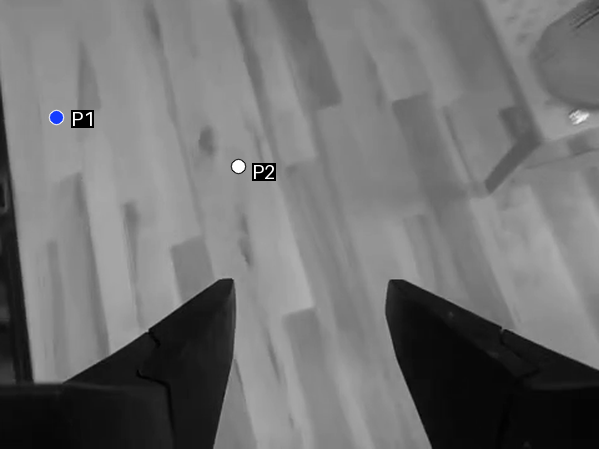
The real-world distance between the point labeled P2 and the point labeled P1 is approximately 251 mm.
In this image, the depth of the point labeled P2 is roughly 431 mm.
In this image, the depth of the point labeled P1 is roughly 483 mm.
